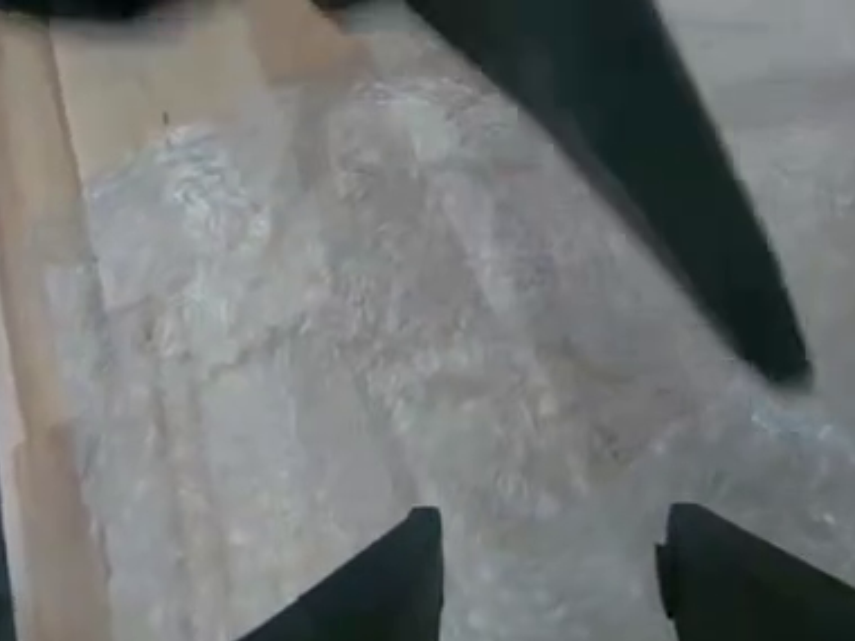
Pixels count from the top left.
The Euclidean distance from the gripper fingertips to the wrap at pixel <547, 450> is 109 mm.
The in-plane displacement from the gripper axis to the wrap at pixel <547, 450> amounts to 8 mm right and 33 mm down.
